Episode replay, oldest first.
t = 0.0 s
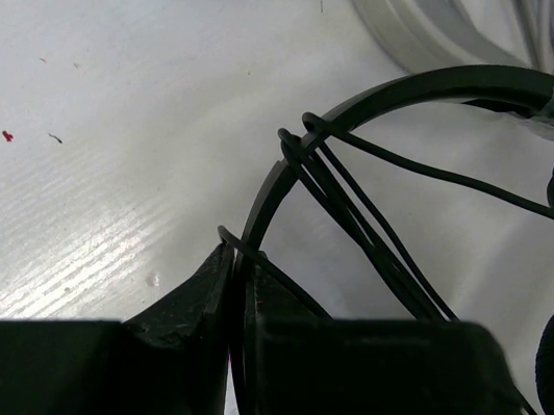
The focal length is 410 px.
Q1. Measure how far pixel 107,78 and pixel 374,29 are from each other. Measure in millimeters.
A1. Straight-line distance, pixel 107,78 to pixel 374,29: 127 millimetres.

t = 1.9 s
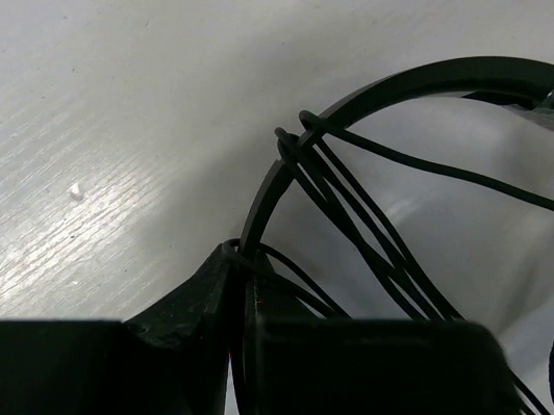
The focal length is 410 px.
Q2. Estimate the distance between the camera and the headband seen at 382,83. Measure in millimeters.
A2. The headband seen at 382,83 lies at roughly 108 millimetres from the camera.

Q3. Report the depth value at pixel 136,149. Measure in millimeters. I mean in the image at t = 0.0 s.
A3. Pixel 136,149 appears at a camera distance of 183 millimetres.

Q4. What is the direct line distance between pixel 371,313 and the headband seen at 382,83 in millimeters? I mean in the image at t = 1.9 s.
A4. The distance of pixel 371,313 from the headband seen at 382,83 is about 99 millimetres.

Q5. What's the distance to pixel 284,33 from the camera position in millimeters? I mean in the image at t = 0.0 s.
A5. Pixel 284,33 sits 196 millimetres from the camera.

